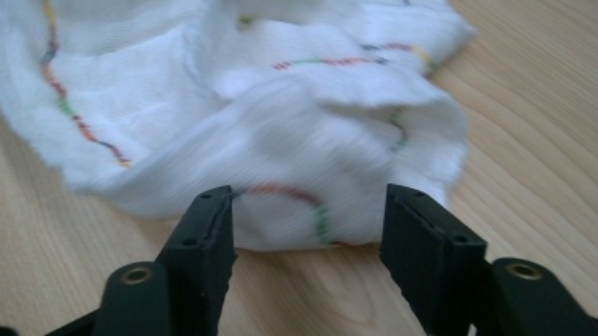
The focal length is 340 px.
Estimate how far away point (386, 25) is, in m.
0.171
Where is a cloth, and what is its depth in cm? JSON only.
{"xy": [178, 97], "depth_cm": 15.7}
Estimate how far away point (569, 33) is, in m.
0.202
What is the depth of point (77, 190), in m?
0.117
